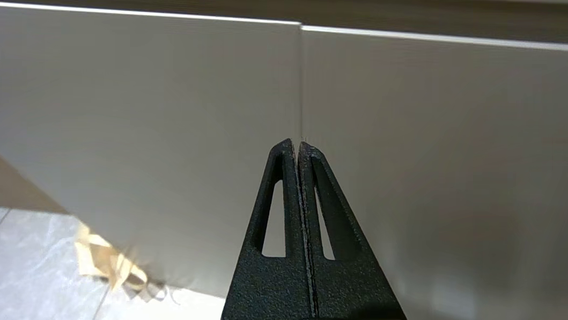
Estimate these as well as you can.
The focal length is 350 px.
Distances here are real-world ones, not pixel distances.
straight-line distance the spot at pixel (49, 177) to the spot at pixel (32, 139) ... 116 mm
the spot at pixel (181, 73) observed depth ... 298 mm
the spot at pixel (498, 86) camera distance ... 247 mm
proximity winner the spot at pixel (64, 42) vs the spot at pixel (32, 139) ... The spot at pixel (64, 42)
viewer distance to the spot at pixel (191, 3) ... 252 mm
